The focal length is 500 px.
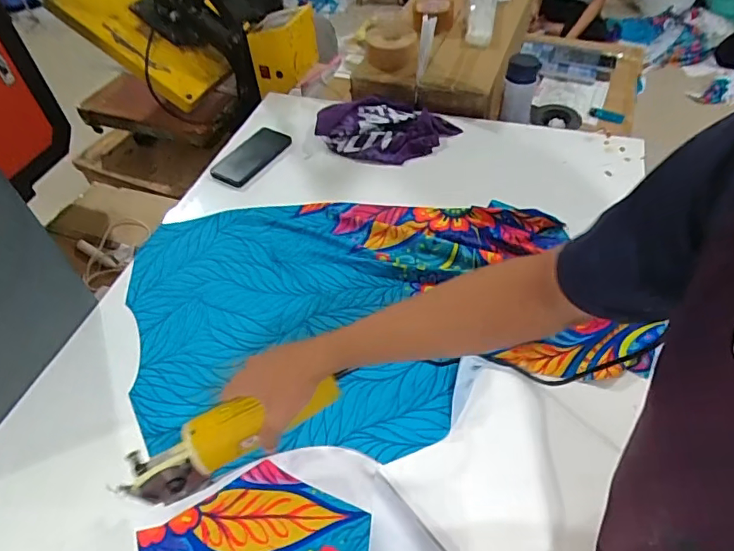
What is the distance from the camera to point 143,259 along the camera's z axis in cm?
82.9

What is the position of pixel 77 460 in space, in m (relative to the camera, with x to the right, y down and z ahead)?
(-0.356, 0.228, 0.617)

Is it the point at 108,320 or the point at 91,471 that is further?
the point at 108,320

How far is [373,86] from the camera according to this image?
113.7 centimetres

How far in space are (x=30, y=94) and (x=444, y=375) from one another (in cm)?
100.0

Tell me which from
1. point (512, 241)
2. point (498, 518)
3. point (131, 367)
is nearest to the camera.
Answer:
point (498, 518)

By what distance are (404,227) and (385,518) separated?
0.442 meters

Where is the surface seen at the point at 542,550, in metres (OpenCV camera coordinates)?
(0.187, 0.292, 0.534)

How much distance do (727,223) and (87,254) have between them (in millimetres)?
1076

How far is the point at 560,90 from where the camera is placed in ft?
4.053

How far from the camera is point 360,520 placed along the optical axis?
0.558 meters

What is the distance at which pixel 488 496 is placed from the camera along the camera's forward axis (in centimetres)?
57.3

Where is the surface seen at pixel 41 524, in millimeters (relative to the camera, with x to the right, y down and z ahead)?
(-367, 281, 566)

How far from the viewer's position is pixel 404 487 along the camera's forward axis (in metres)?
0.578

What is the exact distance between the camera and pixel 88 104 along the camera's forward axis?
4.376 feet

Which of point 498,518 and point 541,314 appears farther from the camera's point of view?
point 498,518

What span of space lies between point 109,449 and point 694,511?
0.617 meters

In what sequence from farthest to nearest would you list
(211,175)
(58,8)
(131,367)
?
1. (58,8)
2. (211,175)
3. (131,367)

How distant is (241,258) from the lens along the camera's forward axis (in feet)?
2.721

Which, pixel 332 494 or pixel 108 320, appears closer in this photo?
pixel 332 494

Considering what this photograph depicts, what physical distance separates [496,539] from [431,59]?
0.926 m

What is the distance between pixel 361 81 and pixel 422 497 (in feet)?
2.927

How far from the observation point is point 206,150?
135.0 centimetres
